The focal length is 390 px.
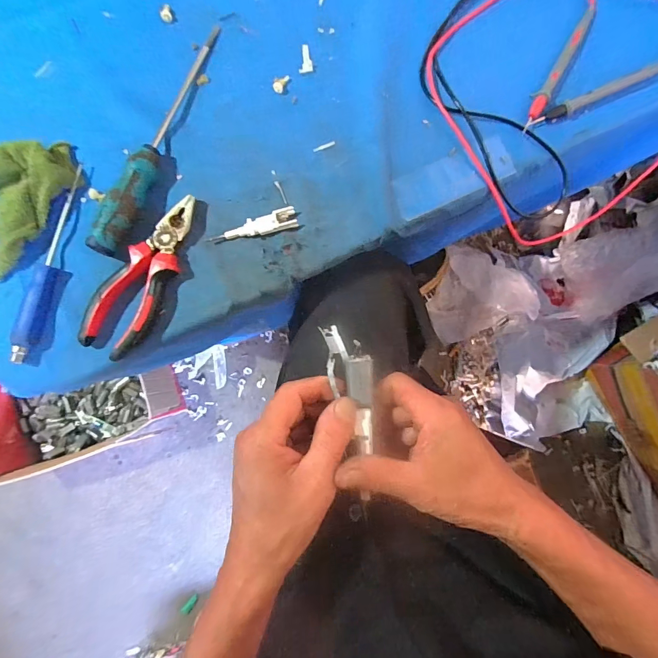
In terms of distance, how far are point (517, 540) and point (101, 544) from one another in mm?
1053

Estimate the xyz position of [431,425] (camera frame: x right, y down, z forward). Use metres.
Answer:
(0.073, 0.069, 0.280)

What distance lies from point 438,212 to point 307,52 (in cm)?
20.4

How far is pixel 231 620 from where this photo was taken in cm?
24.7

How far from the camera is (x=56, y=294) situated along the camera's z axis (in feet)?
1.197

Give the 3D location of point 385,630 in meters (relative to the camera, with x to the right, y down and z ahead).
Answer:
(0.040, 0.212, 0.276)

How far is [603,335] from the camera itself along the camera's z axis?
2.928 ft

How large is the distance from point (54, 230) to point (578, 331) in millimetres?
1050

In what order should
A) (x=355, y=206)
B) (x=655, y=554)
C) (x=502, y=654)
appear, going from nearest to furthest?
(x=502, y=654) < (x=355, y=206) < (x=655, y=554)

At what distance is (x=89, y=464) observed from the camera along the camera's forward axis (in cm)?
96.8

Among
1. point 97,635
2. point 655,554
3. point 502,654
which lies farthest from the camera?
point 97,635

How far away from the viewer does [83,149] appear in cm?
38.7

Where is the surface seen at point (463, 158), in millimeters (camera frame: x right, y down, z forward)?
(126, -160, 367)

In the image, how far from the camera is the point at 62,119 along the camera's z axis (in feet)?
1.262

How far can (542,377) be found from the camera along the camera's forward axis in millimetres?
858

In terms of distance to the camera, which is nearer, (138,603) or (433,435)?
(433,435)

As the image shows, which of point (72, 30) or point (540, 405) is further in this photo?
point (540, 405)

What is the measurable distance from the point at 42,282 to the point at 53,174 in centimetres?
9.9

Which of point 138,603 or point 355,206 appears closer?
point 355,206

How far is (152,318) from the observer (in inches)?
13.98

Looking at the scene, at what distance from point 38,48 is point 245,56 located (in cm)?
20.8

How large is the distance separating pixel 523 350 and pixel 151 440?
912mm

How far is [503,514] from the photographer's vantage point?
0.869 feet
